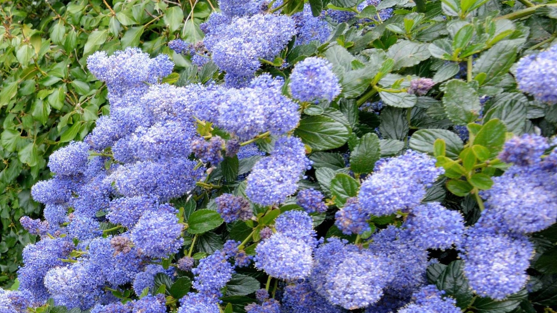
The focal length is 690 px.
Input: Looking at this photo, what's the depth of the green leaf near (x=324, y=130) (meters)? Round it. Leave out the unit.
Output: 1.04
Input: will need to grip the green leaf near (x=324, y=130), how wide is it
Give it in meters. Round it. Leave out the unit.
Output: 0.05
Input: what length is the green leaf near (x=324, y=130)
Give it in meters. Round it. Leave out the unit.
Output: 0.08
